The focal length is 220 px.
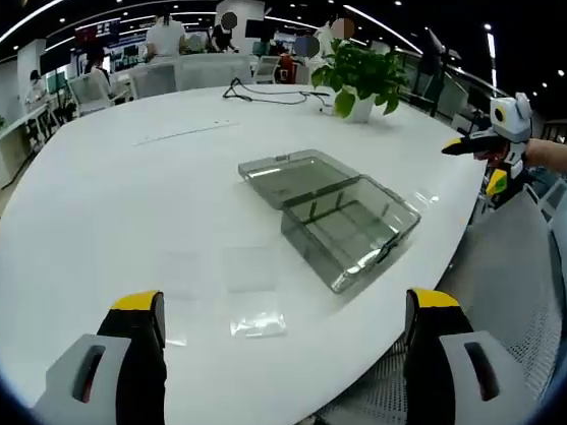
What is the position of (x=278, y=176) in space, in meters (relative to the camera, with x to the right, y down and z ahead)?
(-0.008, -0.054, 0.318)

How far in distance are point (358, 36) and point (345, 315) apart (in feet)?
19.47

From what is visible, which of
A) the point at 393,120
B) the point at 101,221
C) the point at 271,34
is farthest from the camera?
the point at 271,34

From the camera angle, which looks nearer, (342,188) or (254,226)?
(254,226)

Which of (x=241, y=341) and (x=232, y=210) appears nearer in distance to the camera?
(x=241, y=341)

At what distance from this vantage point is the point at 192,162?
36.8cm

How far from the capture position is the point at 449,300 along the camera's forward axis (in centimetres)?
7.7

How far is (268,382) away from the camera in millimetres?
139

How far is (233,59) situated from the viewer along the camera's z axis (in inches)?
38.23

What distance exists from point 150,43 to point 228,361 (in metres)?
2.44

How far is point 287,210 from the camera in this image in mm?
234

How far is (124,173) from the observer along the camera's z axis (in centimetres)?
32.0

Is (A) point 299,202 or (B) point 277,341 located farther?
(A) point 299,202

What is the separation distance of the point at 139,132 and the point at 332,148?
1.680ft

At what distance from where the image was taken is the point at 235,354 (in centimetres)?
15.5

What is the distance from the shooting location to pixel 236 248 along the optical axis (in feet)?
0.80

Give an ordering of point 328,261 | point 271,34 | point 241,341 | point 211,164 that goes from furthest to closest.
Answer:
point 271,34, point 211,164, point 328,261, point 241,341

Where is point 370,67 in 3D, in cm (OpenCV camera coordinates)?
(27.6, -45.4, 52.5)

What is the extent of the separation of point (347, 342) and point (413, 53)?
5891mm

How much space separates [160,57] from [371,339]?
243.0cm

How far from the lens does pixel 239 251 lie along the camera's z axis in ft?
0.79

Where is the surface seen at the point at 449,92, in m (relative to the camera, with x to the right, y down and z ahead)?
(3.860, -2.705, 3.244)

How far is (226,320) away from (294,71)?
4.18 m
